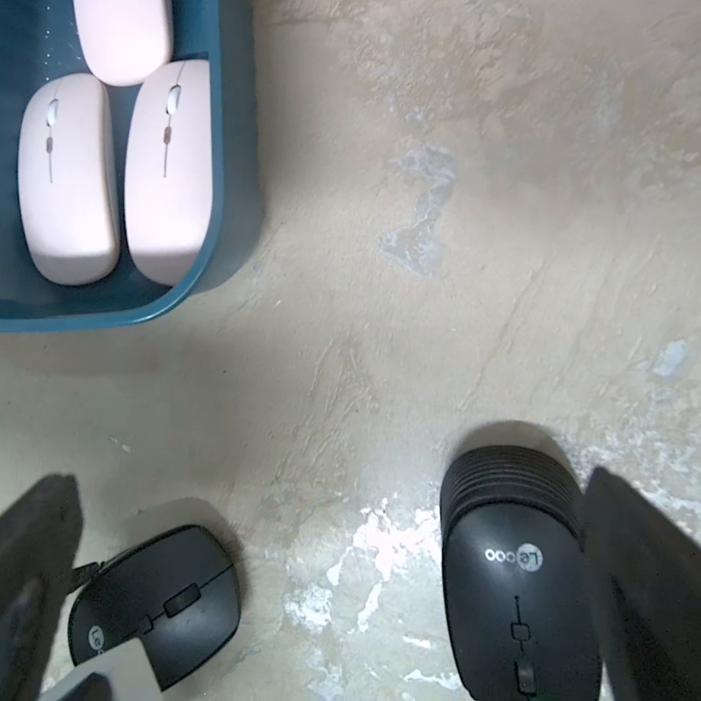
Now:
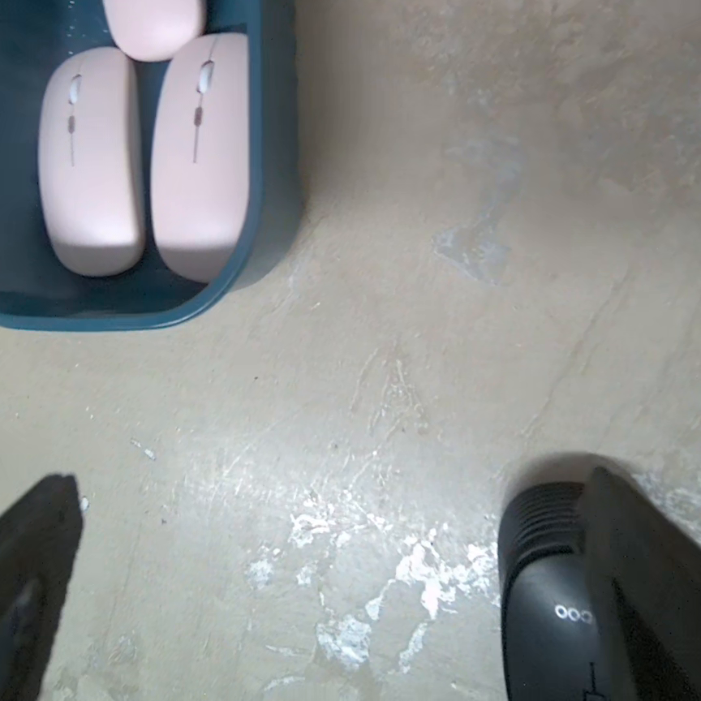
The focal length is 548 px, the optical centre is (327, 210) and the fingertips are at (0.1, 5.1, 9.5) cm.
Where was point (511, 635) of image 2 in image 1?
[450, 584]
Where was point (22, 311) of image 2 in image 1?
[5, 315]
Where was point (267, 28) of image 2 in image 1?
[226, 55]
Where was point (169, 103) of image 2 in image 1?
[141, 124]
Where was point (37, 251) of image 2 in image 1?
[18, 262]
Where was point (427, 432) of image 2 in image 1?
[377, 411]
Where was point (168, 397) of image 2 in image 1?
[143, 394]
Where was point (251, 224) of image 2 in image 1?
[215, 229]
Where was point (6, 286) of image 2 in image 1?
out of view
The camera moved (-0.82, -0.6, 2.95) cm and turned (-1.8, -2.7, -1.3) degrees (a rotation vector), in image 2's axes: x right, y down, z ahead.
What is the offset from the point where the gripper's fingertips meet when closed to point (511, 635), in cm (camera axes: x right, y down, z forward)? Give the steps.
Match in image 1: (450, 584)
Lens distortion: small
Without the rotation = (450, 584) rotated by (1.8, 2.7, 1.3) degrees = (466, 566)
Disparity in y = 566 - 635 = -69 px
Pixels from centre = 566 - 210 = 356 px
Depth = (focal length × move down - pixels from centre × move ahead) / disparity = (548 × (-0.6) - 356 × 2.95) / (-69) = (-328.8 - 1050.2) / (-69) = -1379 / (-69) = 20.0 cm
Right of the camera ≈ 6.7 cm
Down from the camera ≈ 14.5 cm
Offset = (right, down, depth) - fingertips = (6.7, 14.5, 20.0) - (0.1, 5.1, 9.5) = (6.6, 9.4, 10.5) cm
Between the fingers? no
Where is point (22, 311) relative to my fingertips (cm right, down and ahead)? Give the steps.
Match in image 1: (5, 315)
Lens distortion: small
Without the rotation = (5, 315) rotated by (1.8, 2.7, 1.3) degrees = (38, 288)
Disparity in y = 288 - 311 = -23 px
Pixels from centre = 288 - 210 = 78 px
Depth = (focal length × move down - pixels from centre × move ahead) / disparity = (548 × (-0.6) - 78 × 2.95) / (-23) = (-328.8 - 230.1) / (-23) = -558.9 / (-23) = 24.3 cm
Right of the camera ≈ -13.6 cm
Down from the camera ≈ 4.2 cm
Offset = (right, down, depth) - fingertips = (-13.6, 4.2, 24.3) - (0.1, 5.1, 9.5) = (-13.7, -0.9, 14.8) cm
Between the fingers? no
